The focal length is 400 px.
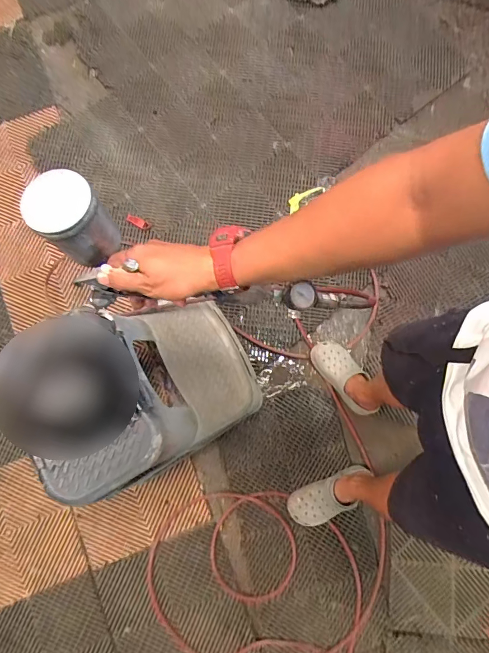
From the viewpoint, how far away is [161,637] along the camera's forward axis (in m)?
1.192

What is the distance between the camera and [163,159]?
147.1cm

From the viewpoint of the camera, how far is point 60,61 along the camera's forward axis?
1.537 m

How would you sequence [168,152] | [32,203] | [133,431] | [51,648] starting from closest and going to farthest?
[32,203] < [133,431] < [51,648] < [168,152]

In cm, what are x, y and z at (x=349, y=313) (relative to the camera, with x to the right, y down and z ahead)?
(37.4, -4.7, 140.1)

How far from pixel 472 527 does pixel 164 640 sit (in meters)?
1.089

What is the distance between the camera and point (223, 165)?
1471 mm

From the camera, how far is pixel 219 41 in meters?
1.548

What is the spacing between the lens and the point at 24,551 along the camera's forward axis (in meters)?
1.235

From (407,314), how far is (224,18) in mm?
1357

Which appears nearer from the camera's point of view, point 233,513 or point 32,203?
point 32,203

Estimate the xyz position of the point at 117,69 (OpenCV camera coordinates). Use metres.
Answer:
(-0.495, -1.005, 1.547)

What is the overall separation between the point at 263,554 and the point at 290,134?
1469mm

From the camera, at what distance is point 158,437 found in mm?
734

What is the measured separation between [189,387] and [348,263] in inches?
29.80

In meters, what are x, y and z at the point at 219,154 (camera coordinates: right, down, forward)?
(-0.093, -0.644, 1.485)

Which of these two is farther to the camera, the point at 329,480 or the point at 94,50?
the point at 94,50

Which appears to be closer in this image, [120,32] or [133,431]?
[133,431]

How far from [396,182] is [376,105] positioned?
1445 mm

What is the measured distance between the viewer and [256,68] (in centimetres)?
154.3

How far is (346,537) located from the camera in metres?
1.254

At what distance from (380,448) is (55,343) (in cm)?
106.2

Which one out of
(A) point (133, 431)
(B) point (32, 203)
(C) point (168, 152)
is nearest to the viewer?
(B) point (32, 203)
